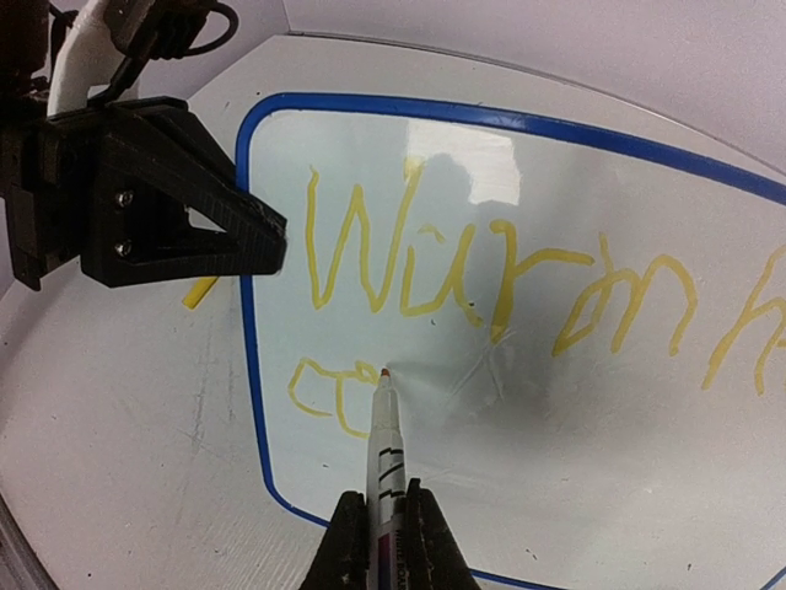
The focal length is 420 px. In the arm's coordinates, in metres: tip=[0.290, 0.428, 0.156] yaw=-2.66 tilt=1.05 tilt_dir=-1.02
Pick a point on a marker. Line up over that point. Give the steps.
Marker: at (383, 445)
Spot straight below the gripper: (423, 525)
Error right in the picture ≈ -0.003 m
Error up in the picture ≈ 0.016 m
Picture right, in the arm's axes = (cos(yaw), sin(yaw)) = (cos(-2.66), sin(-2.66)) = (-0.886, -0.463)
Picture up, in the arm's axes = (-sin(yaw), cos(yaw)) = (0.463, -0.886)
Move = error right * picture right + error up * picture up = -0.003 * (-0.886, -0.463) + 0.016 * (0.463, -0.886) = (0.010, -0.013) m
Goal = tip + move = (0.290, 0.428) + (0.010, -0.013) = (0.300, 0.415) m
Distance to move = sqrt(0.010^2 + (-0.013)^2) = 0.016 m
Lined up already (within 0.02 m)? 0.016 < 0.02, so yes
